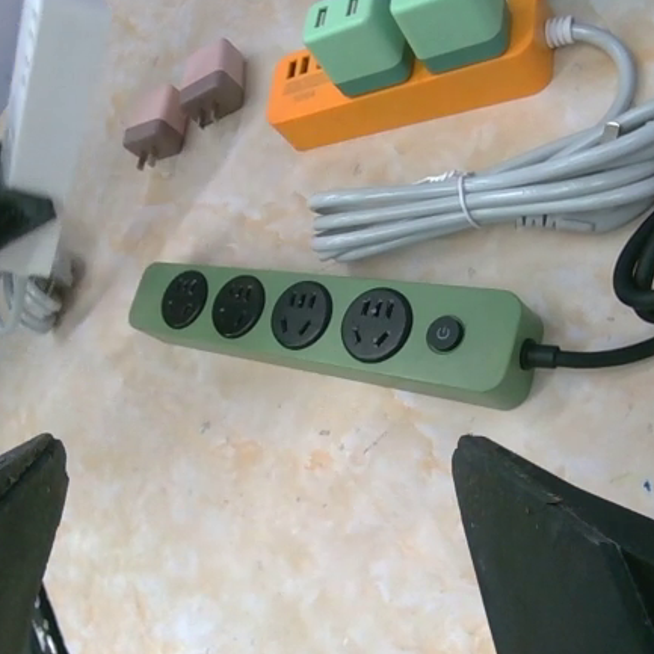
**Please find the distance between the orange socket strip located at (319,117) and the gripper's fingertips. Measure in mm.**
approx. 273 mm

**Is the green power strip located at (416,337) to your left, gripper-wise?**
nope

**What is the depth gap between the gripper fingertips and the plug located at (354,38), along the approach direction only? Measure in mm.**
approx. 235 mm

**how far forward along the gripper's axis is the green power strip located at (416,337) relative to the finger tips
Measure in mm.**
approx. 113 mm

**Is the robot's tool lined up with the plug located at (354,38), allowing 30 mm of error?**
nope

